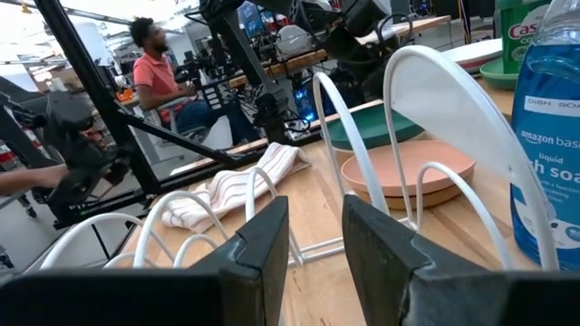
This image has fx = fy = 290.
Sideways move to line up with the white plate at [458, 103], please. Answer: Right: 7.4 centimetres
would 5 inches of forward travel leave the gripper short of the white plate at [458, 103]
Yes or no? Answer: No
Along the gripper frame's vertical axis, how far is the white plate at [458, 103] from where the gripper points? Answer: Up: 3.2 centimetres
